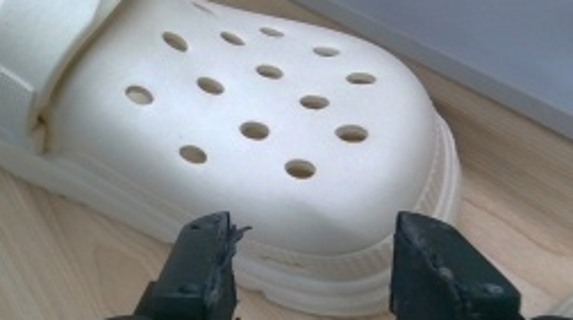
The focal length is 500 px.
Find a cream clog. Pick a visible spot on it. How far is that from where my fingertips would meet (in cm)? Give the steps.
Where the fingertips would meet: at (313, 255), depth ≈ 11.2 cm
Cream clog: at (173, 107), depth ≈ 16.2 cm
Ahead = object depth − fingertip depth = 16.2 − 11.2 = 5.0 cm
Right of the fingertips ≈ -4.2 cm
Down from the fingertips ≈ -4.6 cm
Total distance = √(ahead² + right² + down²) = √(5.0² + (-4.2)² + (-4.6)²) = 8.0 cm
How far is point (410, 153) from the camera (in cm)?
14.9
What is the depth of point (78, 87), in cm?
16.5
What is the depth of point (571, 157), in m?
0.199
